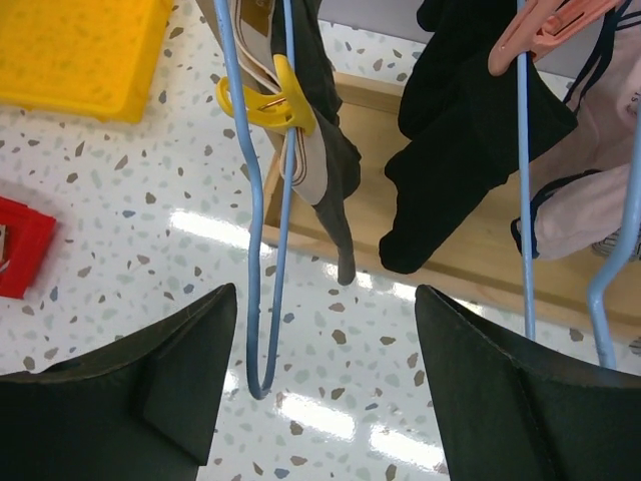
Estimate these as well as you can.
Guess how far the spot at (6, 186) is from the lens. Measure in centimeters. It's roughly 59.1cm from the lens.
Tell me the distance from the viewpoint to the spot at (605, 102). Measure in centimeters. 27.8cm or so.
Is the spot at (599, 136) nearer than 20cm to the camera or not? nope
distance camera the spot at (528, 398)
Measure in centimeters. Around 6.5cm.
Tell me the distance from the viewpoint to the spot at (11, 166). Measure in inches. About 23.5in from the camera.
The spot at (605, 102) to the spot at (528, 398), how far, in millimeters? 298mm
